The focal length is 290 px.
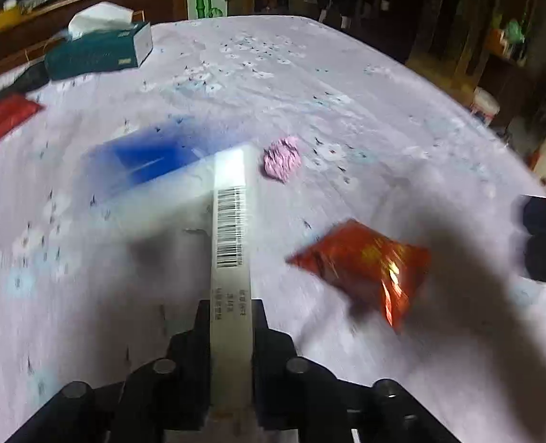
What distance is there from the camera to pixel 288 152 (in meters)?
0.207

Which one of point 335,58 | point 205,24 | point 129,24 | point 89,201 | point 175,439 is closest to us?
point 175,439

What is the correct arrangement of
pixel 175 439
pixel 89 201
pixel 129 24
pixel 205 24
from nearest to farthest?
pixel 175 439
pixel 89 201
pixel 129 24
pixel 205 24

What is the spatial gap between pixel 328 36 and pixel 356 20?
2.868 m

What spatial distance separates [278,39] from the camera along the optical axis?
43.1cm

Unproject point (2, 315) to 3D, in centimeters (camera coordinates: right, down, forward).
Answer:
(-16.2, 5.7, 11.4)

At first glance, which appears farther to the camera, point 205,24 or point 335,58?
point 205,24

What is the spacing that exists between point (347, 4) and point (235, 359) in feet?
11.211

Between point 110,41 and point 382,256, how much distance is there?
1.255ft

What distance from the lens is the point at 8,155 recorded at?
0.655 feet

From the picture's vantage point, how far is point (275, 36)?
440mm

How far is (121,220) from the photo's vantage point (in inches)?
6.74

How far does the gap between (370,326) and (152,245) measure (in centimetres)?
13.4

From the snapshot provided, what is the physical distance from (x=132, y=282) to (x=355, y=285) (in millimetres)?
119

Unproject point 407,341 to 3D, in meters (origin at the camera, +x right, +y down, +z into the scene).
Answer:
(0.079, 0.066, 0.145)

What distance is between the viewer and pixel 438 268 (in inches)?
7.02

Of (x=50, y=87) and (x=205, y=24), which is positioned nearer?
(x=50, y=87)

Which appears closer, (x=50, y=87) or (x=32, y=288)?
(x=32, y=288)

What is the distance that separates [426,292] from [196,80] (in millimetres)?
306

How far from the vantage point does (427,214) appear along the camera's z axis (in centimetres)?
20.7

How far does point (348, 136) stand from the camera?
10.13 inches

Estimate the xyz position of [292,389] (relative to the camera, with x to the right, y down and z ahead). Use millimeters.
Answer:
(7, 46, 72)

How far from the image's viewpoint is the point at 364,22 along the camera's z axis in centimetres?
251.1
